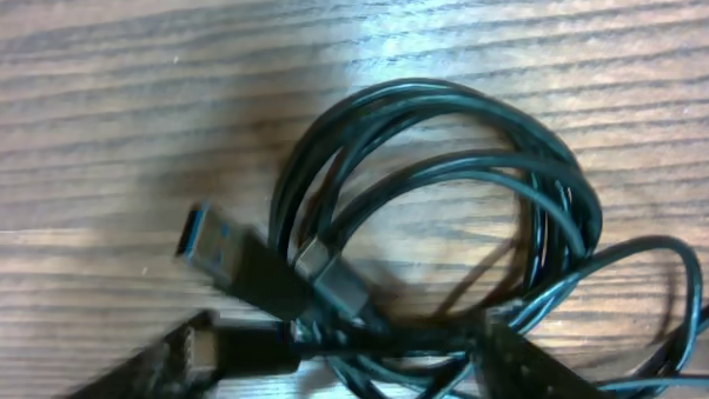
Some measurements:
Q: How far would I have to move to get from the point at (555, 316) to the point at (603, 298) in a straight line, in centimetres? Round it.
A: About 2 cm apart.
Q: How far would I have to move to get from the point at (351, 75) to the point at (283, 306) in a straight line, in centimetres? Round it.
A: About 7 cm apart.
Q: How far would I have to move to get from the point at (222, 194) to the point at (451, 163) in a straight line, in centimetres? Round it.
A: About 8 cm apart.
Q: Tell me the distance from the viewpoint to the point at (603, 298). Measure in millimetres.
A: Estimated at 155 mm.
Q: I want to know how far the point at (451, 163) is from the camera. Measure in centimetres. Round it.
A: The depth is 12 cm.
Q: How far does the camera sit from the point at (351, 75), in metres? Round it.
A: Looks like 0.12 m.
